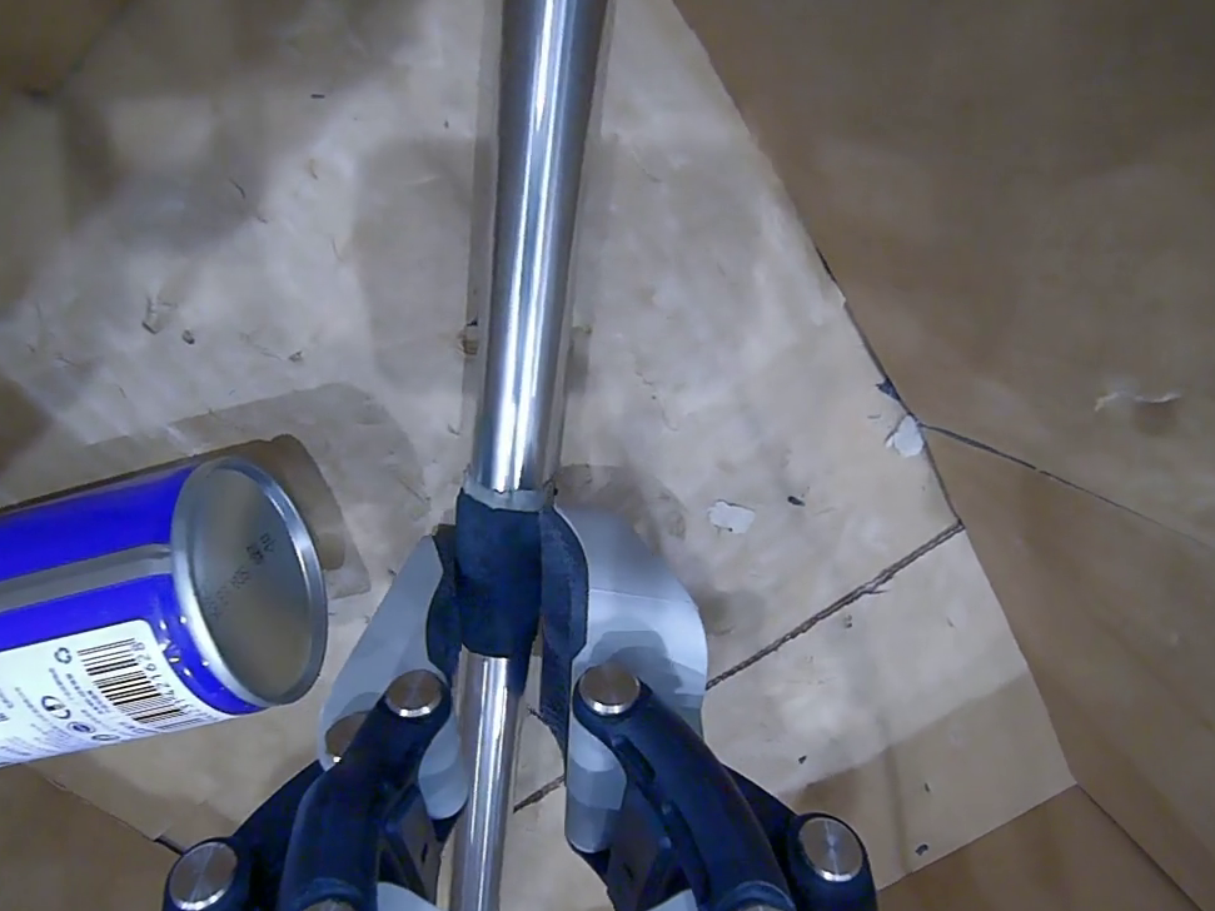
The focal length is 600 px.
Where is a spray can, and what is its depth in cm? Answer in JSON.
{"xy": [153, 603], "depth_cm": 8.7}
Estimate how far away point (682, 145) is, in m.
0.102
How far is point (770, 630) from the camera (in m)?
0.150
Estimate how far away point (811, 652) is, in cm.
15.4
